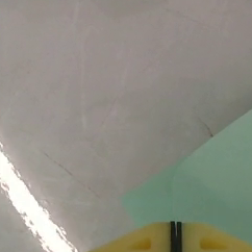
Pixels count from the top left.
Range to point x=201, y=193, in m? ~0.129 metres
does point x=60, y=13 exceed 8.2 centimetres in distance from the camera yes
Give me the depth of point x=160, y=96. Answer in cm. ~13.4 centimetres
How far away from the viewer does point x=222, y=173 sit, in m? ~0.129 metres
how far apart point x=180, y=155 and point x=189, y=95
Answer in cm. ~2.0 centimetres
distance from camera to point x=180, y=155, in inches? ~5.3 inches
